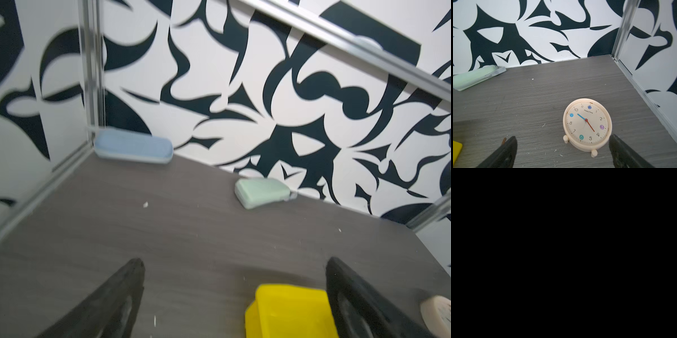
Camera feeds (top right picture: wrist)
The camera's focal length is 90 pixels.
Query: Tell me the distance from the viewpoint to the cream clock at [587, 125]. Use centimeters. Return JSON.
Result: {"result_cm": 23.5}
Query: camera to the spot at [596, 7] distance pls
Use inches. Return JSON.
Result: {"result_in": 15.2}
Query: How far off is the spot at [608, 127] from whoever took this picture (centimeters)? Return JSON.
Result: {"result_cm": 22.6}
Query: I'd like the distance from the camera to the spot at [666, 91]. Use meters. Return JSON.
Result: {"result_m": 0.299}
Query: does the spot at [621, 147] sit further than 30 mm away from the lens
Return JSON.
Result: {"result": true}
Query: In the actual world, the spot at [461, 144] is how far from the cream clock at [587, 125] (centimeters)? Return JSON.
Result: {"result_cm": 34.4}
